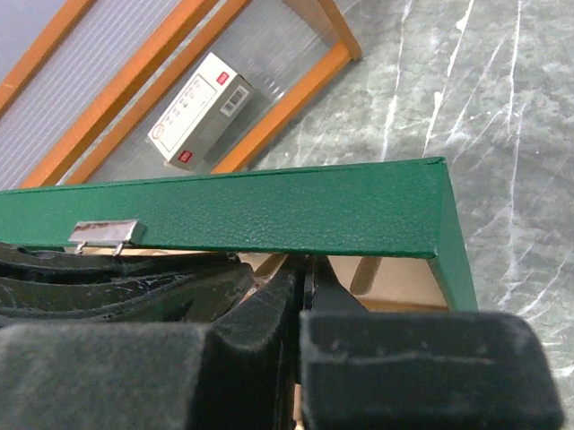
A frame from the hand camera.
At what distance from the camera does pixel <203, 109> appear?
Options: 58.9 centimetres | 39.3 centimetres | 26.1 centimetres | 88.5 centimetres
39.3 centimetres
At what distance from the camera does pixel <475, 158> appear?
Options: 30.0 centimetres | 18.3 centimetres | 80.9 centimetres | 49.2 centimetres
30.0 centimetres
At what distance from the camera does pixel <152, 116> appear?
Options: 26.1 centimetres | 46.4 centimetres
46.4 centimetres
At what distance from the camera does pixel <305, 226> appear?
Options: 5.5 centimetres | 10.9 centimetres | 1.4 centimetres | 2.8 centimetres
10.9 centimetres
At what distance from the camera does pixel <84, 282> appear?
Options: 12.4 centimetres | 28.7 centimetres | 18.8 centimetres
12.4 centimetres
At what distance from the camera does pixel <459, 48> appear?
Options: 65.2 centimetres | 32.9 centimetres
32.9 centimetres
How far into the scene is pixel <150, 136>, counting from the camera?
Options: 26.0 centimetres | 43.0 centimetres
43.0 centimetres
